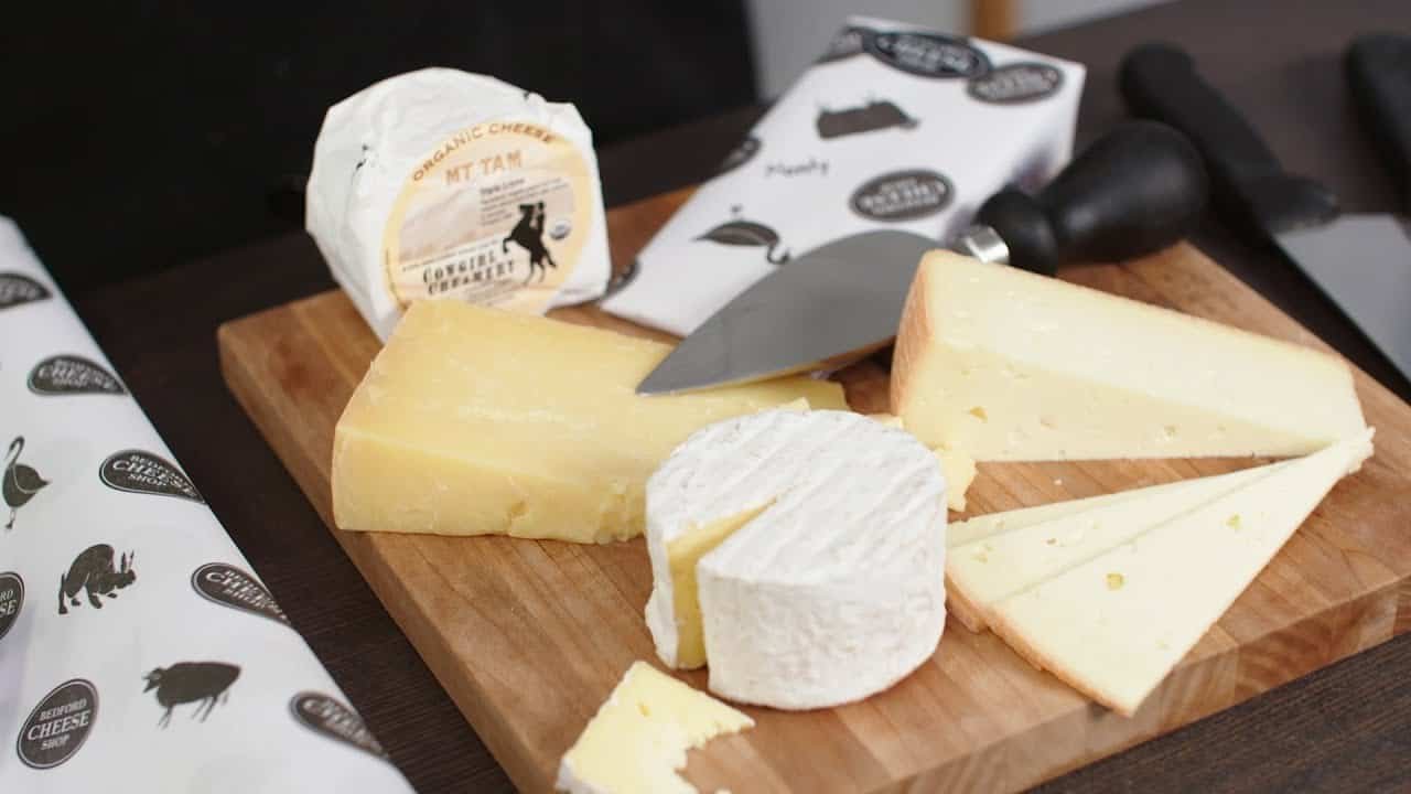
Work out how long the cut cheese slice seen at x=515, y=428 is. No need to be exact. Approximately 0.14 m.
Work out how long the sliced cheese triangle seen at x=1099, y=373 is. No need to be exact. Approximately 0.13 m.
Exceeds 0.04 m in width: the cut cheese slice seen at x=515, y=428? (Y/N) Y.
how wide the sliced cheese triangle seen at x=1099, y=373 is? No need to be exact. Approximately 0.05 m.
